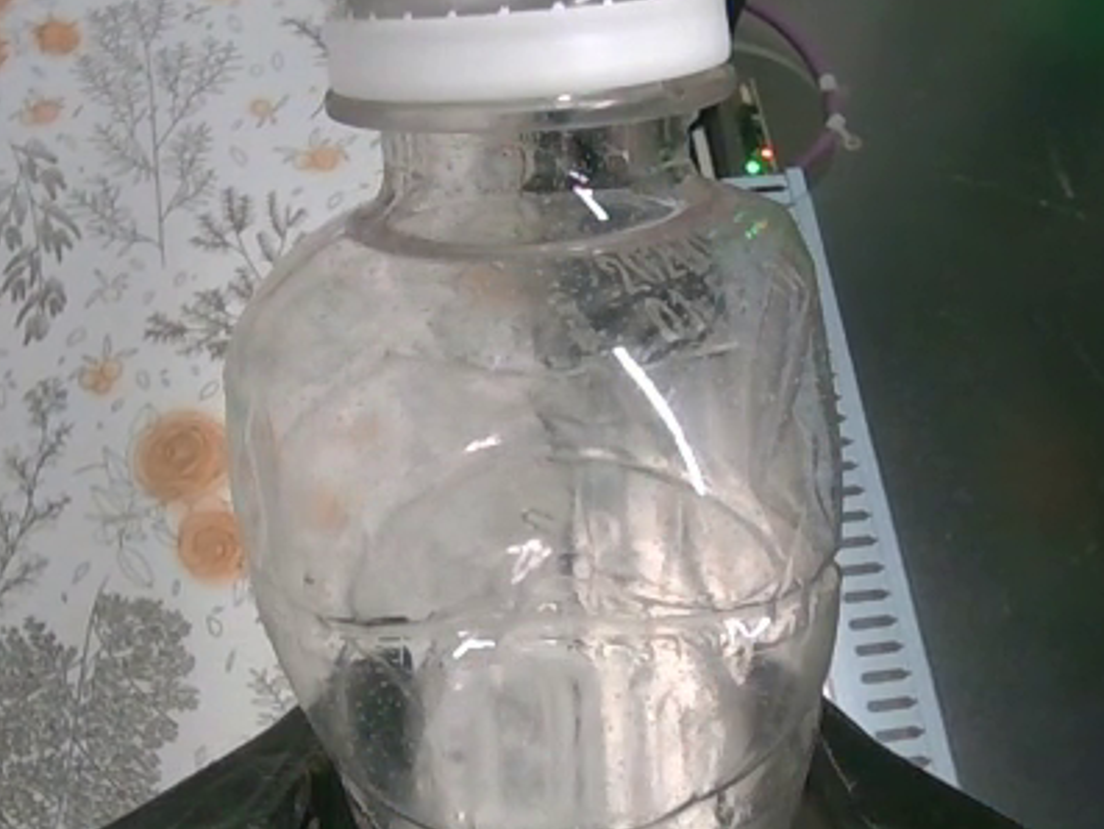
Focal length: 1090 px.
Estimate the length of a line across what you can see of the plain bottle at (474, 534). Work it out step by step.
Actual size ≈ 5.0 cm
Edges: (246, 534), (838, 534)
Size in the image = 838 − 246 = 592 px
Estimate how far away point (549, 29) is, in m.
0.072
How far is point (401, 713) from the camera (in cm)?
8.1
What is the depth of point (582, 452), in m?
0.079
